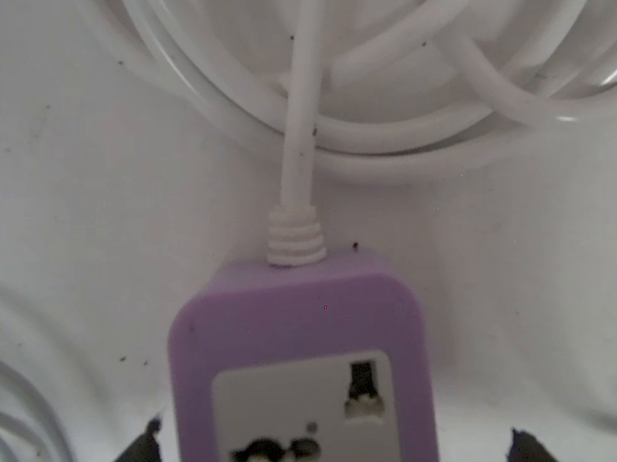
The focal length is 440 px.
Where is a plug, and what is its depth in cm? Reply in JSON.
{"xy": [304, 417], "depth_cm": 8.4}
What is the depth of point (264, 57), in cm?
11.2
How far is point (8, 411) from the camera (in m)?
0.109
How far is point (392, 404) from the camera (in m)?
0.085
